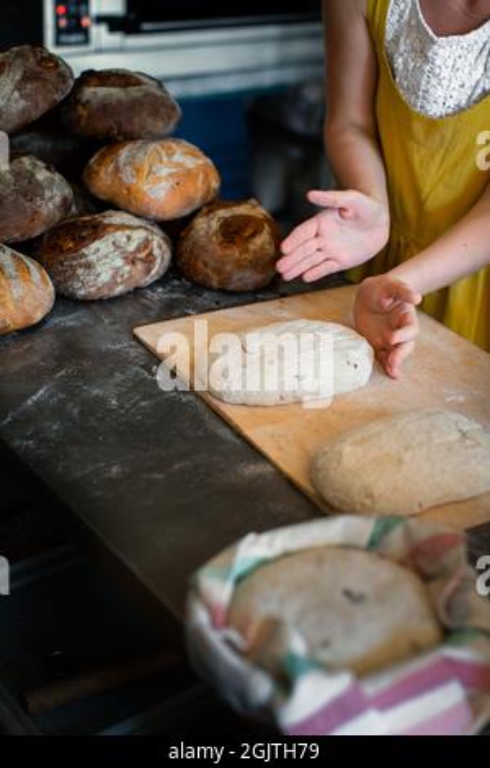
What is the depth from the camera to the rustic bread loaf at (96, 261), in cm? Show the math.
Edges: (39, 261), (169, 239)
Real size across the view ≈ 21.3 cm
Size in pixels = √((169 - 39)² + (261 - 239)²) = 132 px
Focal length ≈ 960 px
Distance = focal length · real size / size in pixels = 960 · 21.3 / 132 = 154.9 cm
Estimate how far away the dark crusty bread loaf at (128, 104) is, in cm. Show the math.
Edges: (61, 110), (181, 110)
Real size across the view ≈ 21.1 cm
Size in pixels = 181 - 61 = 120 px
Distance = focal length · real size / size in pixels = 960 · 21.1 / 120 = 168.8 cm
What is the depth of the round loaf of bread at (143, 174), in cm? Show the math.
Edges: (84, 184), (219, 176)
Real size across the view ≈ 22.9 cm
Size in pixels = √((219 - 84)² + (184 - 176)²) = 135 px
Distance = focal length · real size / size in pixels = 960 · 22.9 / 135 = 162.8 cm
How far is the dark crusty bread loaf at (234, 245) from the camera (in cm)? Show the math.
Edges: (176, 246), (279, 245)
Real size across the view ≈ 17.3 cm
Size in pixels = √((279 - 176)² + (246 - 245)²) = 103 px
Distance = focal length · real size / size in pixels = 960 · 17.3 / 103 = 161.2 cm
